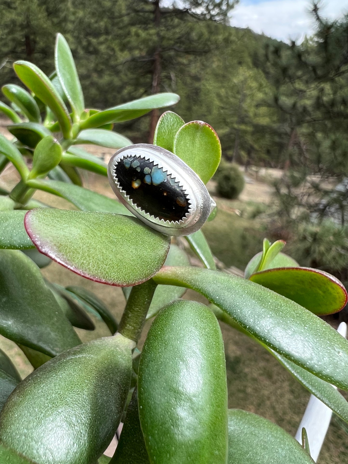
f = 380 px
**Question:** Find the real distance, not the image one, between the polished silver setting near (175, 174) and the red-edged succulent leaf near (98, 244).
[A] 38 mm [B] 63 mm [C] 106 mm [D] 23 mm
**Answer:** D

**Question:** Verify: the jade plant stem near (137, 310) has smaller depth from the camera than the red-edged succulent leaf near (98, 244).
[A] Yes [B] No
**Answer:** B

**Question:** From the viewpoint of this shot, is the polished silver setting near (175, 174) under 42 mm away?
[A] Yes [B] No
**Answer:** B

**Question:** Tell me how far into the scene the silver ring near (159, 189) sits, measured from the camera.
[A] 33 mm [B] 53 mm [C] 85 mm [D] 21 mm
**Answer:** C

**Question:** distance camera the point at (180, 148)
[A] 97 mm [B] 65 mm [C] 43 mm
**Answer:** A

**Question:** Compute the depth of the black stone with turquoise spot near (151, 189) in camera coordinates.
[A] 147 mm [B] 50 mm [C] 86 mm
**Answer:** C

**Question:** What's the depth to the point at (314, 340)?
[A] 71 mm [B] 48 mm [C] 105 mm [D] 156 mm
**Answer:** A

